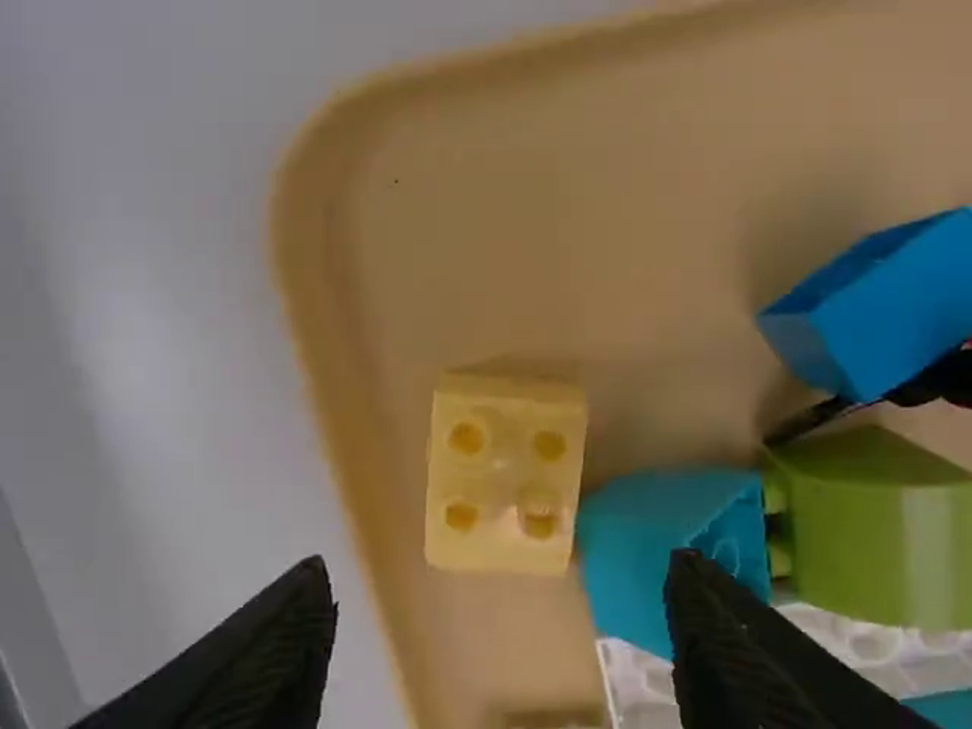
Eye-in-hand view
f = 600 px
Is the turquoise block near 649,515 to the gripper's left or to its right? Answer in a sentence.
Relative to the gripper, the turquoise block near 649,515 is on the right.
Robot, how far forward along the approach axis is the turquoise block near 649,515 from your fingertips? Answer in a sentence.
The fingertips would draw level with the turquoise block near 649,515 after a forward move of 3.2cm.
